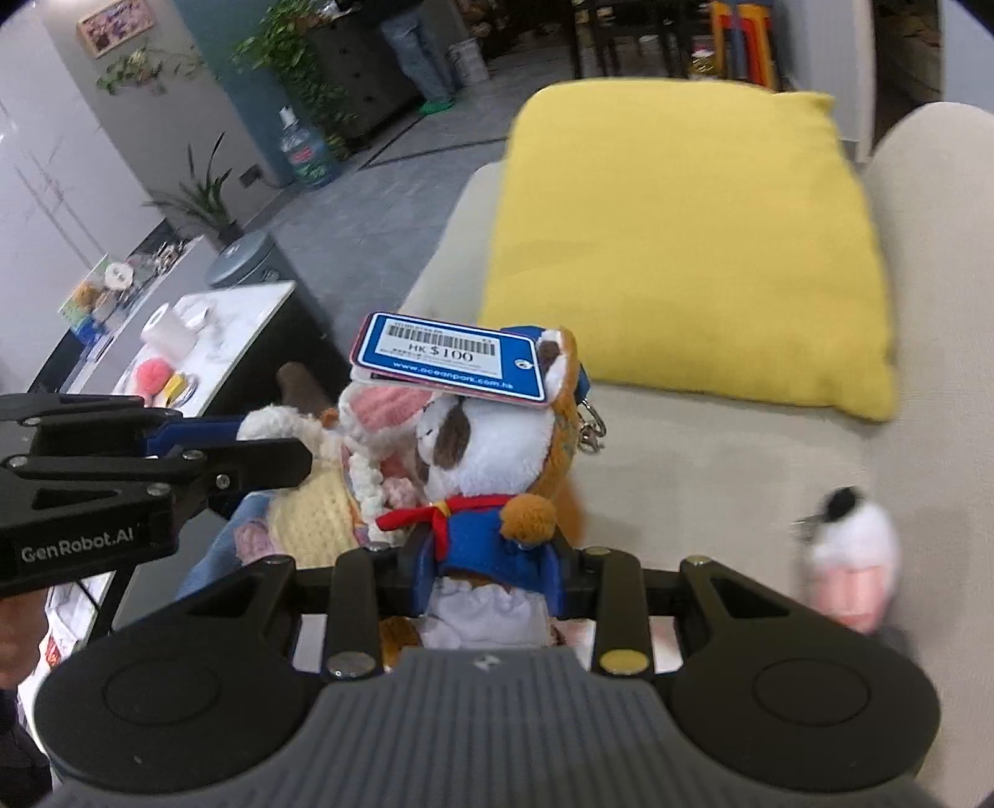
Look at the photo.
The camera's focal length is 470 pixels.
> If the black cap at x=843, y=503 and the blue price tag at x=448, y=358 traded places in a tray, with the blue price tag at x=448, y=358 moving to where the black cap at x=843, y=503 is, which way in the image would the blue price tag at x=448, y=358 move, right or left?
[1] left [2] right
2
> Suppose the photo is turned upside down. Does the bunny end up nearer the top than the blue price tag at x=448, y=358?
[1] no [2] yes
2
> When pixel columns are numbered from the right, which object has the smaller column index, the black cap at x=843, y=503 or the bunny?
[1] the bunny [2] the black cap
2
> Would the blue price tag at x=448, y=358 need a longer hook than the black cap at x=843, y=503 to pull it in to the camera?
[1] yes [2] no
2
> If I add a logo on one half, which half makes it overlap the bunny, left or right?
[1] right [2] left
2
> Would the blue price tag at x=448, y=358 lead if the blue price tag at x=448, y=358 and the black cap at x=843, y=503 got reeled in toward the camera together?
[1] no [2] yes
2
